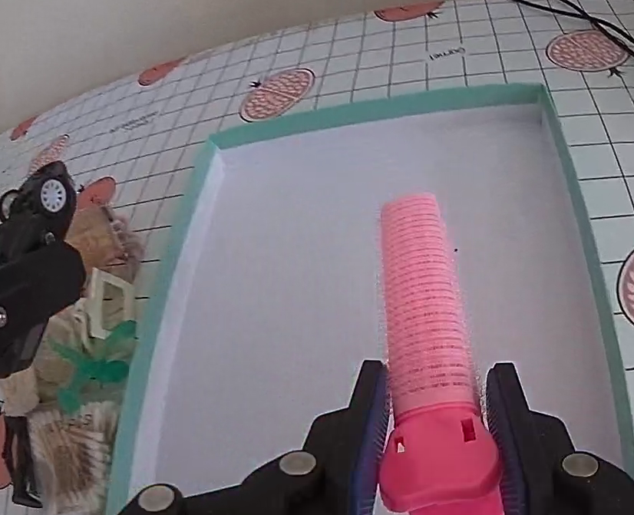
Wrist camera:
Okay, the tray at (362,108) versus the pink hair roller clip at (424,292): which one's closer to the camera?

the pink hair roller clip

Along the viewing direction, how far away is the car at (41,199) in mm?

131 mm

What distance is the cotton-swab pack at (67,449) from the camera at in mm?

214 mm

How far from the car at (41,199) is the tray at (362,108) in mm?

207 mm

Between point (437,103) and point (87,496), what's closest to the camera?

point (87,496)

